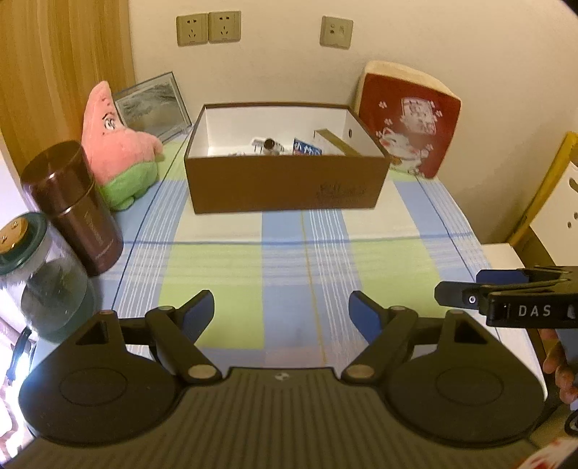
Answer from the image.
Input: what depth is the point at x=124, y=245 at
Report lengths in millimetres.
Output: 406 millimetres.
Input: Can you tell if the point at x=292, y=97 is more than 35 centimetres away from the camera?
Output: Yes.
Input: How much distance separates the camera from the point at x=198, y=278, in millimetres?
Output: 376 millimetres.
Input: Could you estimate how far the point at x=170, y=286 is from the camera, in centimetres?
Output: 36.2 centimetres.
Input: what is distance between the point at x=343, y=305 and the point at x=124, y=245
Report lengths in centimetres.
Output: 36.8 centimetres.
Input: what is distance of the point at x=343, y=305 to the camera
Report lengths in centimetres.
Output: 36.0 centimetres.
